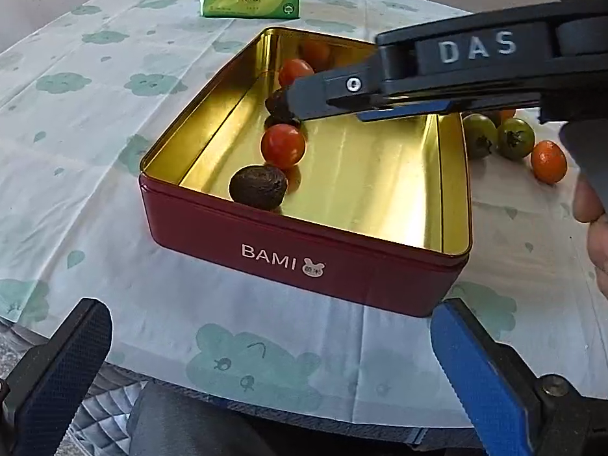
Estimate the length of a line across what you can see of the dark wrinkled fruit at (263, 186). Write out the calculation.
Real span ≈ 3.4 cm
Opposite edges: (231, 178), (285, 192)
Span in the image = √((285 - 231)² + (192 - 178)²) = 56 px
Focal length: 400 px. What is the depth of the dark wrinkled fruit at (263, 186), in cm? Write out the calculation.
Distance = focal length × real span / span in the image = 400 × 3.4 / 56 = 24.3 cm
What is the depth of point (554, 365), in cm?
17.2
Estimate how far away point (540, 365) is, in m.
0.173
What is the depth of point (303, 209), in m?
0.255
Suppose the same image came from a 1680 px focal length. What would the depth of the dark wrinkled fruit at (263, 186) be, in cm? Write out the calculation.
Distance = focal length × real span / span in the image = 1680 × 3.4 / 56 = 102.0 cm
